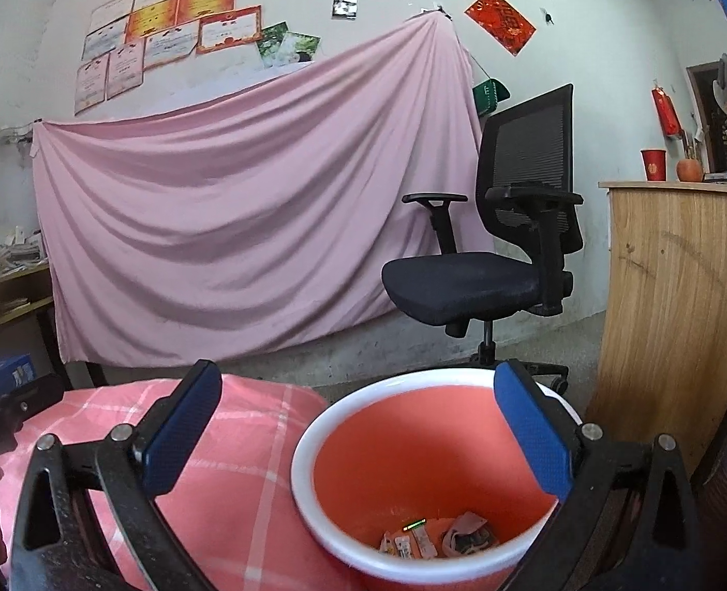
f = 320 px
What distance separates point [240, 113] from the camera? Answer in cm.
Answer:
92.5
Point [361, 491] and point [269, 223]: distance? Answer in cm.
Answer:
89.7
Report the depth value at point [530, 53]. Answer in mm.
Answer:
1056
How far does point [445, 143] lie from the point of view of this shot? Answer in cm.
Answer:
105.2
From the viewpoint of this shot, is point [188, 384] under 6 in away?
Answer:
yes
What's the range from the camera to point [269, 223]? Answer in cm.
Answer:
102.7
